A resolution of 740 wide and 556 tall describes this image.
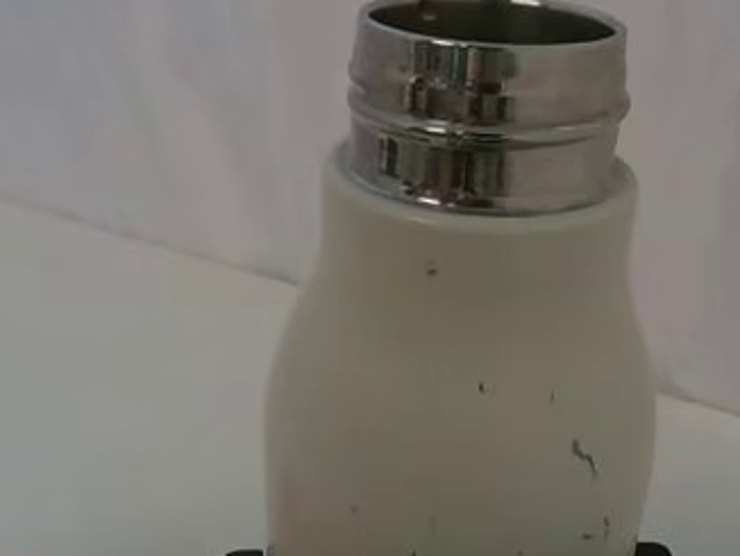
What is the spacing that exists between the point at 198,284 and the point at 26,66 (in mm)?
184

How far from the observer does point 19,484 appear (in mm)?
394

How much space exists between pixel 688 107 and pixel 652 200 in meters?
0.046

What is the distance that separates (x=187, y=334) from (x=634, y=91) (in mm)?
275

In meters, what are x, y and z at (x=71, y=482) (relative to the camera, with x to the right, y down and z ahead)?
(-0.130, 0.089, 0.395)

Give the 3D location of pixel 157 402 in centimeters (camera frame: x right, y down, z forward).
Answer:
(-10.5, 6.2, 45.0)

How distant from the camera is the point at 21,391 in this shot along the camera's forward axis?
46.2 centimetres

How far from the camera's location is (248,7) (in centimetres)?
47.1

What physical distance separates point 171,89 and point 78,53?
75 millimetres

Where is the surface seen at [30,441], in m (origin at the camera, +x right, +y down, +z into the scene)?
(-0.158, 0.077, 0.424)

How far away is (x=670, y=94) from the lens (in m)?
0.371

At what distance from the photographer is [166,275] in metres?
0.577

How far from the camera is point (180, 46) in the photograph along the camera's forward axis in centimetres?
50.8

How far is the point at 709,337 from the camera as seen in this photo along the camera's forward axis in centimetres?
41.2

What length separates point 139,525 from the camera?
0.370m

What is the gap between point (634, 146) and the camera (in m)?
0.390
